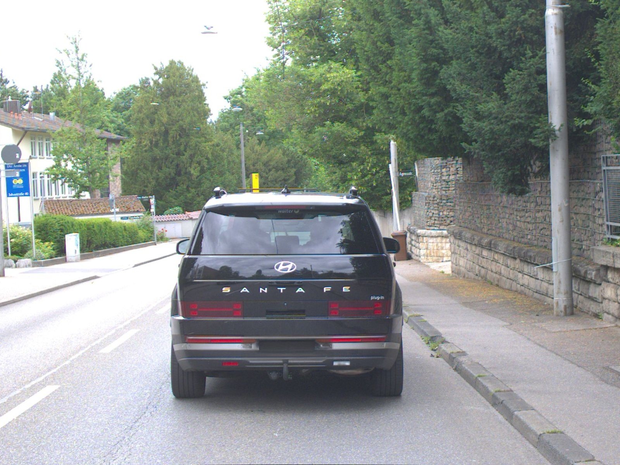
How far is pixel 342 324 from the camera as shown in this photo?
9.89 meters

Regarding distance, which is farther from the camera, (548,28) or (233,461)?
(548,28)

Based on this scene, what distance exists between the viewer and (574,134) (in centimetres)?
1644

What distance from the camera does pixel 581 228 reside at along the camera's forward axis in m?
16.8

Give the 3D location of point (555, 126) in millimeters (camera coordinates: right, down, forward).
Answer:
(3008, -1294, 16261)

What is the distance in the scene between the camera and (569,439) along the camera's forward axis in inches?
335

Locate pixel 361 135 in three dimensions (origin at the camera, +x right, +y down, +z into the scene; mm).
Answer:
(1972, -3698, 50789)

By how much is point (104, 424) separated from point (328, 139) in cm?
4092

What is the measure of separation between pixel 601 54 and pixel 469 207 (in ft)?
43.5

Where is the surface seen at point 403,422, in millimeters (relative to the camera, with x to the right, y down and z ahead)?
(693, 1407, 9903)

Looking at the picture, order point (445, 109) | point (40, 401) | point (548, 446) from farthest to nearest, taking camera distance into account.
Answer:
point (445, 109)
point (40, 401)
point (548, 446)

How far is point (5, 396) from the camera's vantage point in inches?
460

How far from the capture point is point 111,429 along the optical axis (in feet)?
31.9

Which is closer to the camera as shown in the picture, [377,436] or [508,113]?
[377,436]

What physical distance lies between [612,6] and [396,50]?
6761 mm

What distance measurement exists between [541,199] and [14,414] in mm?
12101

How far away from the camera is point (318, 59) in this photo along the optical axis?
5333 cm

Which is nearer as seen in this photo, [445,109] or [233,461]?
[233,461]

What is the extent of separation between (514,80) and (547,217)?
88.7 inches

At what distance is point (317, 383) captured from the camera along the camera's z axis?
10.6 metres

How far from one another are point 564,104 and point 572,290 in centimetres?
231

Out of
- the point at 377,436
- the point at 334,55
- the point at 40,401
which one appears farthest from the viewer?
the point at 334,55

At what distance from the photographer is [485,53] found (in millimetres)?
18289
